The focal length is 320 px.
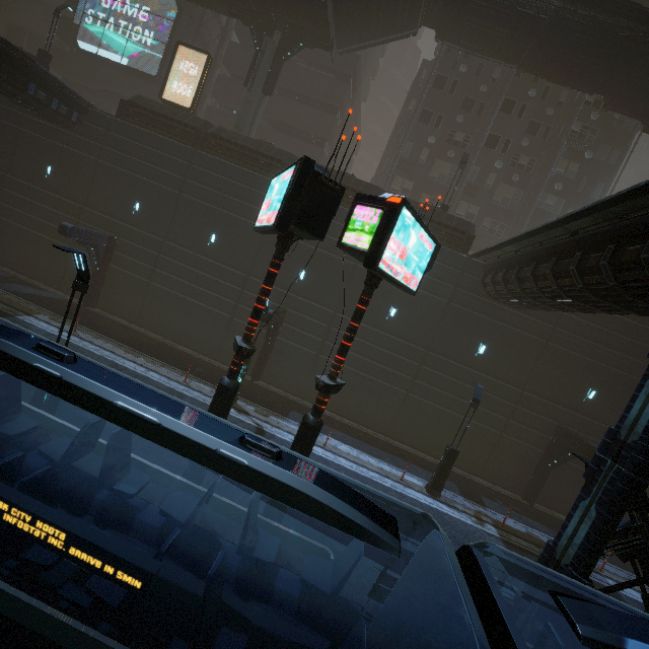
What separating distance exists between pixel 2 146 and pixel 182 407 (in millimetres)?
29695

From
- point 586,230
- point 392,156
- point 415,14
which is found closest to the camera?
point 586,230

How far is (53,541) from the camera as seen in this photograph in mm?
2797

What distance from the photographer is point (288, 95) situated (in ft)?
102

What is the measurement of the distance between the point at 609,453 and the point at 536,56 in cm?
2592

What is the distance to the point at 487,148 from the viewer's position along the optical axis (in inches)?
1080

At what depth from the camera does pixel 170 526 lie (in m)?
4.56

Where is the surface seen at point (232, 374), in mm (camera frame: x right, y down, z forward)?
(-2371, 1297, 8383)

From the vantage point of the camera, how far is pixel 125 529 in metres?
4.40

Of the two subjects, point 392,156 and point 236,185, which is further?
point 392,156

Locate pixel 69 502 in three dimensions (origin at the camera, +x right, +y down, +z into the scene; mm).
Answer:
(-3506, 2447, 4461)

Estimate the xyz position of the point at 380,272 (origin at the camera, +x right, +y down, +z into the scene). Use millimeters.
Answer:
(1182, -1097, 6816)

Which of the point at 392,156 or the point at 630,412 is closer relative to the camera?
the point at 630,412

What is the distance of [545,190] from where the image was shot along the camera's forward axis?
27156mm

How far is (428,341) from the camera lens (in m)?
19.7

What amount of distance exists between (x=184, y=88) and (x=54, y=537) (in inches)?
1674

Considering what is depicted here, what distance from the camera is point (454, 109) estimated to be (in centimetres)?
2886

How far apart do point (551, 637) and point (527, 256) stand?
12.8 metres

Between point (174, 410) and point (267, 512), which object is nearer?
point (174, 410)

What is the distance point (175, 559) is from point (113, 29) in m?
44.6

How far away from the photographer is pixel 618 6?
1745cm

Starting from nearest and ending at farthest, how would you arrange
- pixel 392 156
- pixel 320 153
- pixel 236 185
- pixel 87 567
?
pixel 87 567, pixel 236 185, pixel 320 153, pixel 392 156

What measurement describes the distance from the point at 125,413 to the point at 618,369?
2430 cm
